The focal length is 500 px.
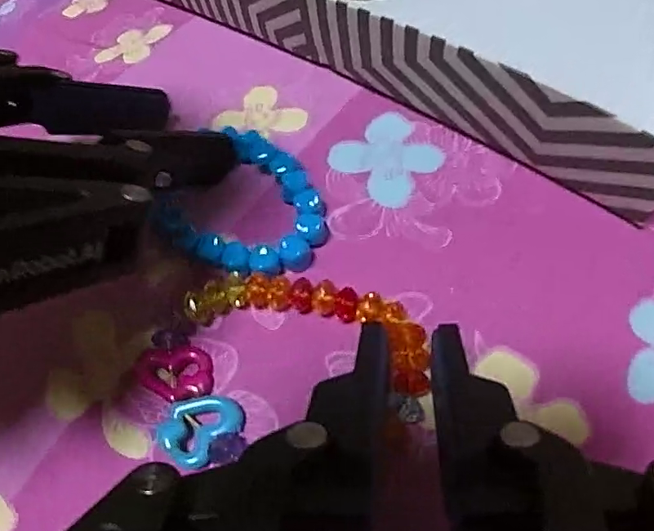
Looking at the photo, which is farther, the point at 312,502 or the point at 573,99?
the point at 573,99

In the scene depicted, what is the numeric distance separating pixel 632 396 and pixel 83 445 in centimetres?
15.2

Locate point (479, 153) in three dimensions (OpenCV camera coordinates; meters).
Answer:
(0.052, -0.038, 0.163)

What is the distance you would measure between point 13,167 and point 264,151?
0.092 m

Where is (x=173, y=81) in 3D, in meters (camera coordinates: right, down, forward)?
(-0.071, -0.080, 0.206)

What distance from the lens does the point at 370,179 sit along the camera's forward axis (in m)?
0.163

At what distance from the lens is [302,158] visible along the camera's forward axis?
6.74 inches

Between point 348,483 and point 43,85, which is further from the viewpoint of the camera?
point 43,85

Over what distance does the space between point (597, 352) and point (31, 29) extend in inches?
14.03

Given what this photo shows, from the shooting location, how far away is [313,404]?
0.095 metres

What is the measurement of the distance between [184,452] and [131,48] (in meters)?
0.200

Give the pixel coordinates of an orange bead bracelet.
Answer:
[327,305]

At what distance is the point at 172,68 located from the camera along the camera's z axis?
211mm

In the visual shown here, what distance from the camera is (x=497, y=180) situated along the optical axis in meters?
0.156

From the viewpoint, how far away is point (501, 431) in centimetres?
7.7

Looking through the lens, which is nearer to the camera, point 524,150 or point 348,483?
point 348,483

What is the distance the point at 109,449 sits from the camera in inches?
4.91

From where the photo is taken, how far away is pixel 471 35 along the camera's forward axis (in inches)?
7.85
